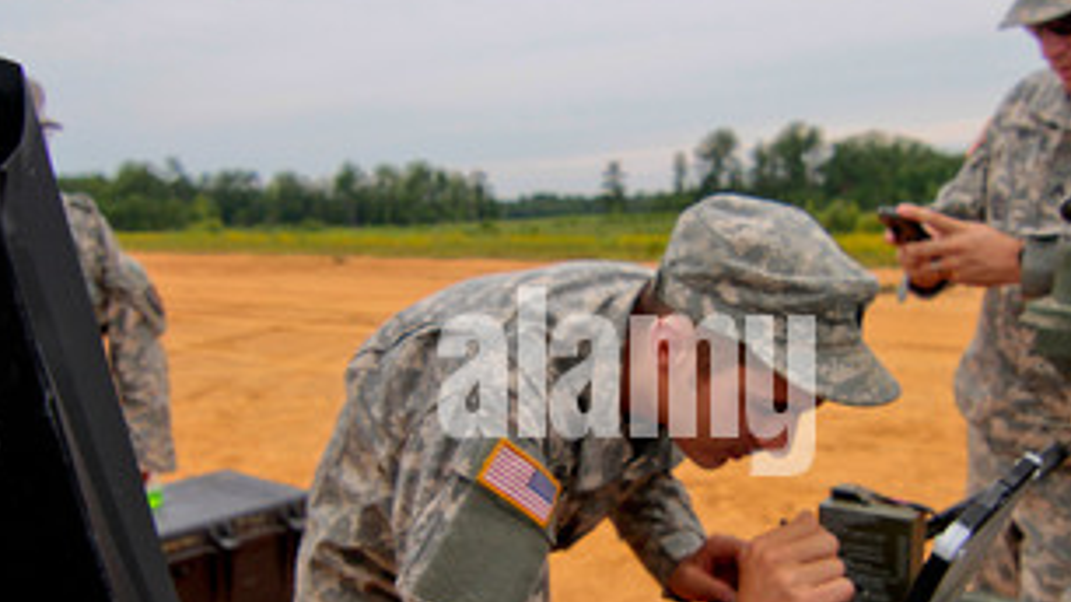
est. length of the patrol cap seen at (778, 288) (millimeters) = 255
lens-to-patrol cap seen at (778, 288) distance (millimeters) = 1197
